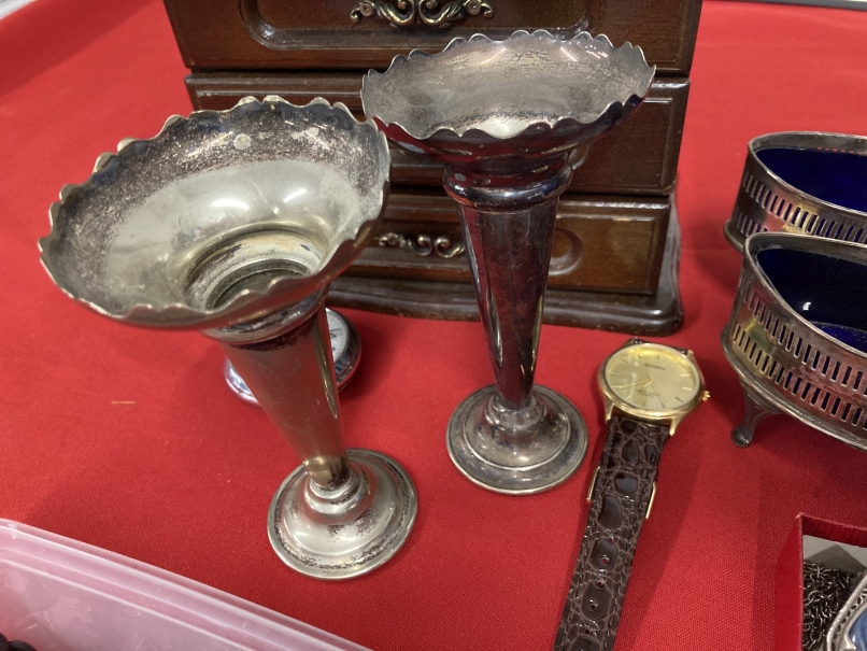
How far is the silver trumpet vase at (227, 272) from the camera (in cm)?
18.0
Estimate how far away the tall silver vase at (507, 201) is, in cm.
19.0
